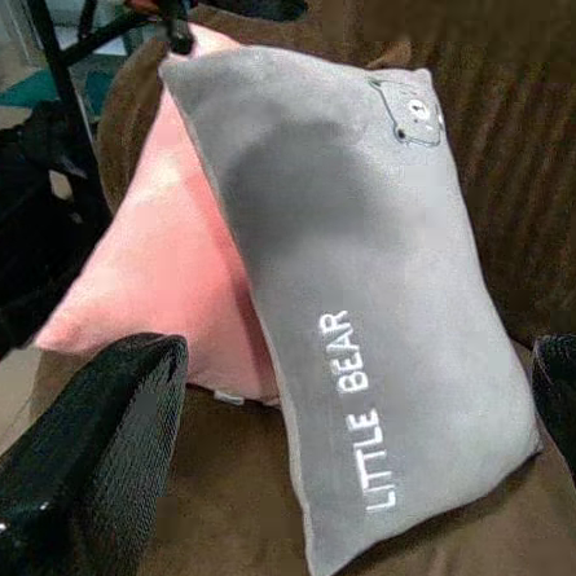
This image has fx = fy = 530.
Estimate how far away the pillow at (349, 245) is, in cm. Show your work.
True size: about 31.6 cm
Opposite edges: (292, 53), (430, 516)
Size in pixels = sqrt((430 - 292)^2 + (516 - 53)^2) = 483 px
Depth = focal length * true size / size in pixels = 530 * 31.6 / 483 = 34.7 cm
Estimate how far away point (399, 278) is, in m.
0.347
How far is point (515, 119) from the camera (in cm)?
54.1
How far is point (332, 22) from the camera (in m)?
0.616
